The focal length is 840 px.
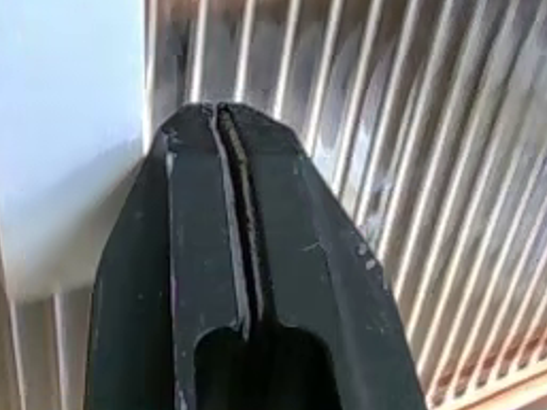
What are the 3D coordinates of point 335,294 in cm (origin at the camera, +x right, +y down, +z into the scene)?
(0.5, 0.8, 7.6)

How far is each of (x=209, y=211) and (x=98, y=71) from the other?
2.2cm

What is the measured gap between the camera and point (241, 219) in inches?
3.38

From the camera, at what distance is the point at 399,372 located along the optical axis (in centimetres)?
7.3

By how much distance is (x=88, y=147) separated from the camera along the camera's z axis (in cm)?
9.6

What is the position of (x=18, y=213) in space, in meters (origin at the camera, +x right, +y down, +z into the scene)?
(-0.031, 0.001, 0.098)

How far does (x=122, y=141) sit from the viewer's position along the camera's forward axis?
98 mm

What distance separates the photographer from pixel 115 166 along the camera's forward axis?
99 millimetres

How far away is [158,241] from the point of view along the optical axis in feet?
0.255

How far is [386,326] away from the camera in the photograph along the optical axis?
0.075 m

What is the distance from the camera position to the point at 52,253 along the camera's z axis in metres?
0.105

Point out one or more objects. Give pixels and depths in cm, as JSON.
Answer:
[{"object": "white handle", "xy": [39, 26], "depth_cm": 8.5}]
